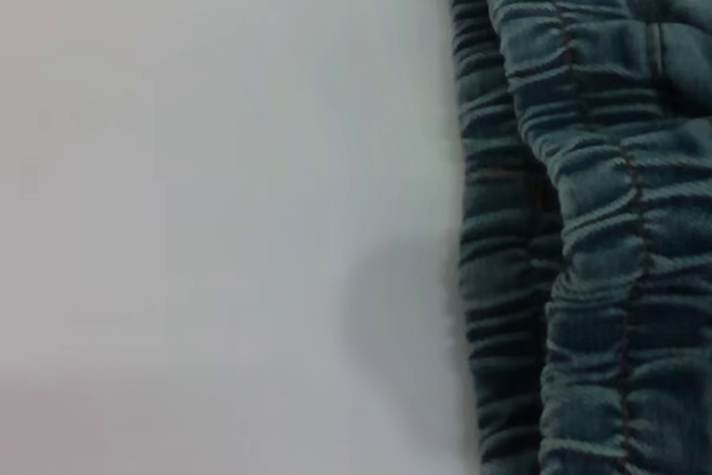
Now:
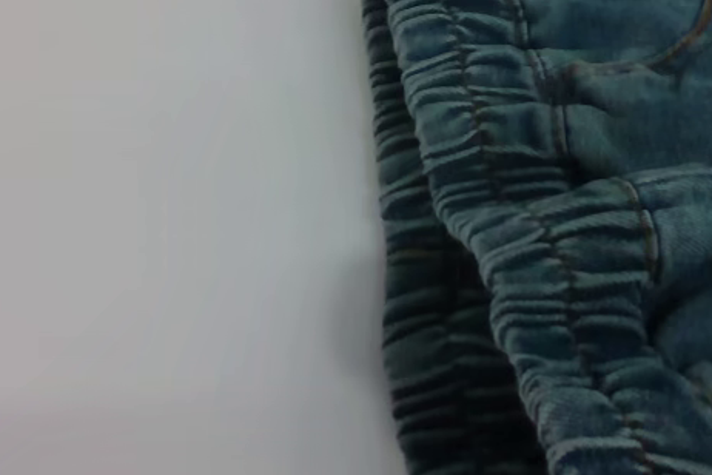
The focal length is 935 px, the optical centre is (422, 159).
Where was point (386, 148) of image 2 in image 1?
[467, 65]
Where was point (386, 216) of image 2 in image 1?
[465, 135]
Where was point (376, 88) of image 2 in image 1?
[457, 7]
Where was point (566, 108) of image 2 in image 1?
[662, 26]
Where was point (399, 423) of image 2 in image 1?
[472, 345]
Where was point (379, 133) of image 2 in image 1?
[460, 51]
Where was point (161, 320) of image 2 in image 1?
[228, 227]
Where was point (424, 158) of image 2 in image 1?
[509, 76]
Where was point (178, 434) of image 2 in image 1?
[244, 342]
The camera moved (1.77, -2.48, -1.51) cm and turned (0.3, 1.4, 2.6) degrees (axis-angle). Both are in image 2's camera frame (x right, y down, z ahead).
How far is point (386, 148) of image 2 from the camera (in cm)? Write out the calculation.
Match in image 1: (467, 65)
Lens distortion: small
Without the rotation = (467, 65) rotated by (-0.3, -1.4, -2.6) degrees = (440, 69)
Shift in y = 69 - 148 = -79 px
Pixels from centre = 69 - 159 = -90 px
Depth = (focal length * move down - pixels from centre * move ahead) / shift = (935 * (-2.48) - (-90) * (-1.51)) / (-79) = (-2318.8 - 135.9) / (-79) = -2454.7 / (-79) = 31.1 cm
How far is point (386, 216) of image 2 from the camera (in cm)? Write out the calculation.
Match in image 1: (465, 135)
Lens distortion: small
Without the rotation = (465, 135) rotated by (-0.3, -1.4, -2.6) degrees = (441, 139)
Shift in y = 139 - 216 = -77 px
Pixels from centre = 139 - 159 = -20 px
Depth = (focal length * move down - pixels from centre * move ahead) / shift = (935 * (-2.48) - (-20) * (-1.51)) / (-77) = (-2318.8 - 30.2) / (-77) = -2349 / (-77) = 30.5 cm
